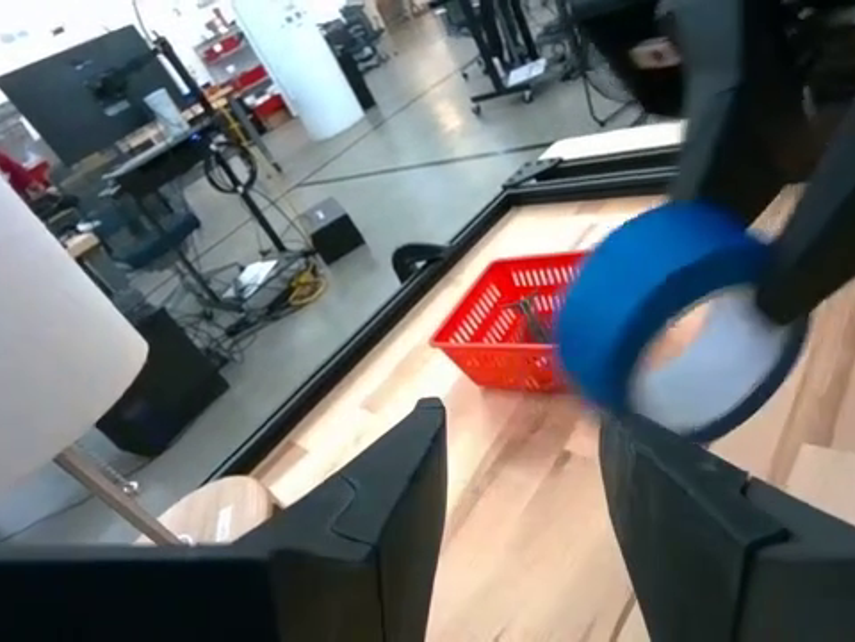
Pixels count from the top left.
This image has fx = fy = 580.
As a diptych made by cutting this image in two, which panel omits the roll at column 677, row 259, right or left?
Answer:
left
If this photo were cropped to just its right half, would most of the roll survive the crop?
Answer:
yes
